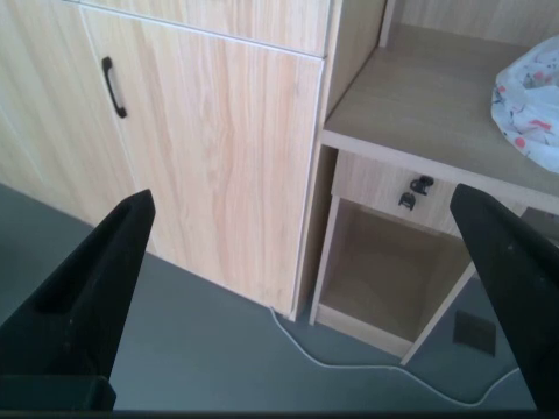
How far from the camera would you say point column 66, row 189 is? approximately 107.0 centimetres
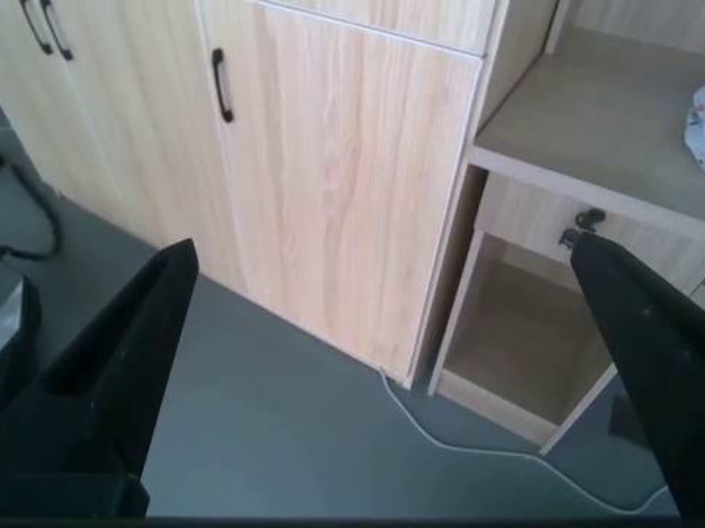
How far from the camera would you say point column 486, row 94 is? approximately 58.9 centimetres
